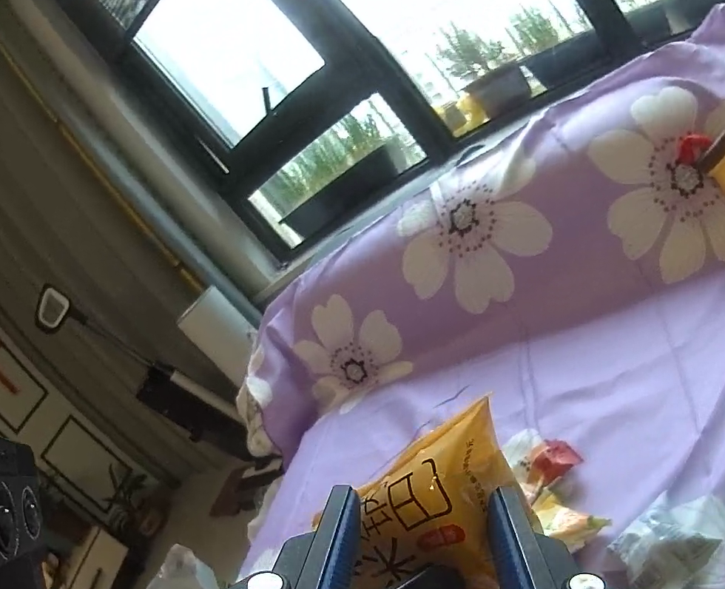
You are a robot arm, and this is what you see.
Query: What distance separates the surface at column 180, row 533 from the camera in cm? Roughly is fine. Return JSON.
Result: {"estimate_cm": 179}
Query: checking depth order, the white crumpled wrapper near column 669, row 542 or the surface at column 211, row 118 nearer the camera? Return JSON.
Result: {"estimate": "white crumpled wrapper near column 669, row 542"}
Query: How far away does the surface at column 527, row 206 sit from the point where this was shot in cm? Roughly is fine. Return JSON.
Result: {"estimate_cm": 55}
Query: Tell me the distance between the camera and the surface at column 502, row 46. Report lengths in cm. Roughly is fine. Return JSON.
Result: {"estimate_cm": 110}
Query: How much distance separates the camera from the surface at column 198, row 207 in cm? Roughly is fine. Return JSON.
Result: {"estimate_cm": 139}
